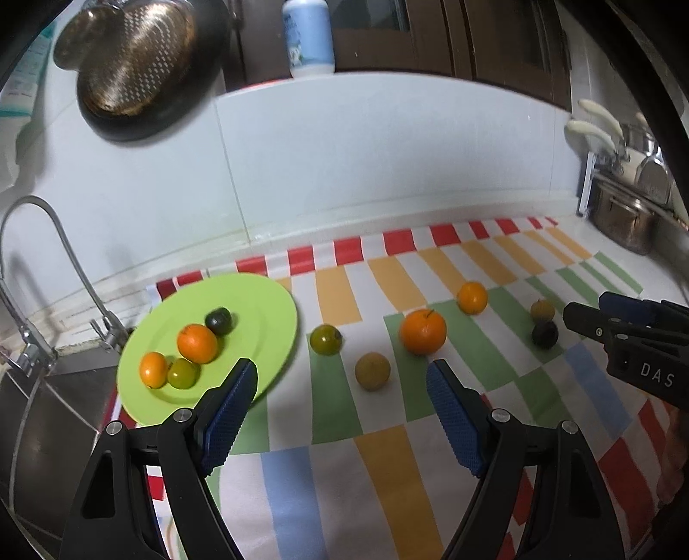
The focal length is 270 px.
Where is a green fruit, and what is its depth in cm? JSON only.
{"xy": [325, 340], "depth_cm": 21.8}
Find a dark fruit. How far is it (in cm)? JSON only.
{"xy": [544, 333], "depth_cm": 18.8}
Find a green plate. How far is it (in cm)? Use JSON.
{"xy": [267, 310], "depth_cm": 27.2}
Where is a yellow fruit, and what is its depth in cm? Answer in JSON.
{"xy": [542, 308], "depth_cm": 21.0}
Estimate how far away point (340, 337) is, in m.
0.225
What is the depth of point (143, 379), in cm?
19.2
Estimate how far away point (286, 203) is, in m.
0.330
